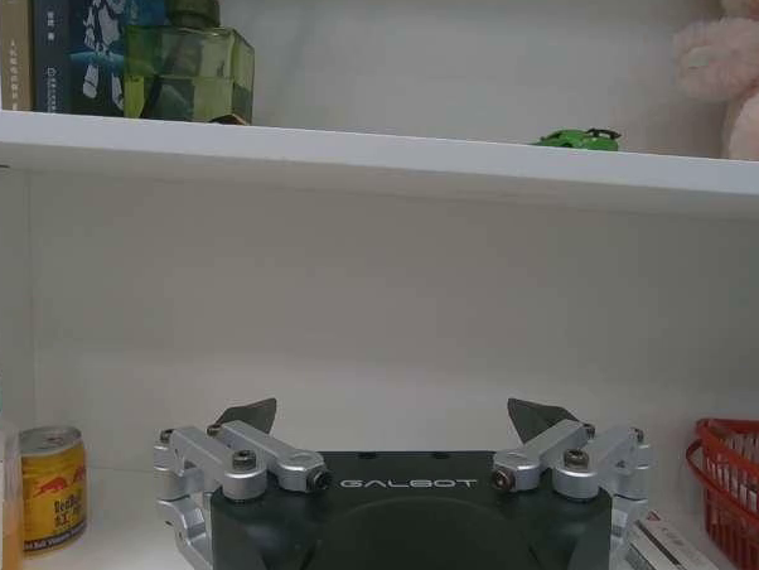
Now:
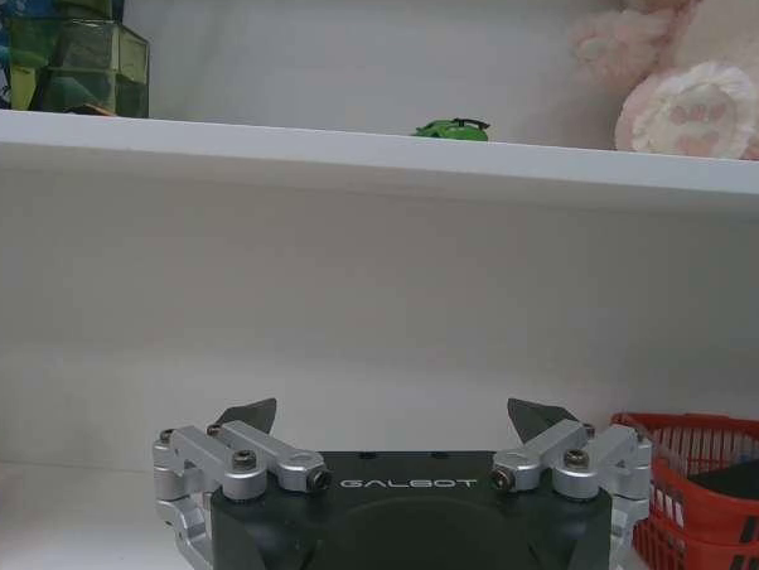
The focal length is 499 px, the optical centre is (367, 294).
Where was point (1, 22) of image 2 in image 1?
[119, 31]
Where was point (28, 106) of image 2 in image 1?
[139, 114]
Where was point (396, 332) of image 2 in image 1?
[478, 338]
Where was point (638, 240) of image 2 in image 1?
[722, 246]
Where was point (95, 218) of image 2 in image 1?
[177, 224]
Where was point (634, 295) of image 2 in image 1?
[717, 302]
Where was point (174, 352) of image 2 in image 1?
[255, 358]
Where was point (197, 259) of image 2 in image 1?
[280, 264]
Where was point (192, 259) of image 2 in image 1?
[275, 264]
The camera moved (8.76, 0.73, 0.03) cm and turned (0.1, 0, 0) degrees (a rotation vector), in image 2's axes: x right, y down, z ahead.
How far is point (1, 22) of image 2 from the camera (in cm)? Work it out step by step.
Match in image 1: (119, 31)
Lens distortion: small
With the camera's turn undone = (119, 31) rotated by (-0.1, 0, 0) degrees = (119, 32)
Shift in x = 119 - 1 = 118 px
Pixels from centre = 119 - 367 = -248 px
Depth = (focal length * move right - pixels from centre * move ahead) / shift = (499 * 8.76 - (-248) * 0.03) / 118 = (4371.24 - (-7.44)) / 118 = 4378.68 / 118 = 37.1 cm
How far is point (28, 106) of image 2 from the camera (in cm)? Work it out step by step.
Match in image 1: (139, 114)
Lens distortion: small
With the camera's turn undone = (139, 114) rotated by (-0.1, 0, 0) degrees = (139, 115)
Shift in x = 139 - 28 = 111 px
Pixels from centre = 139 - 367 = -228 px
Depth = (focal length * move right - pixels from centre * move ahead) / shift = (499 * 8.76 - (-228) * 0.03) / 111 = (4371.24 - (-6.84)) / 111 = 4378.08 / 111 = 39.4 cm
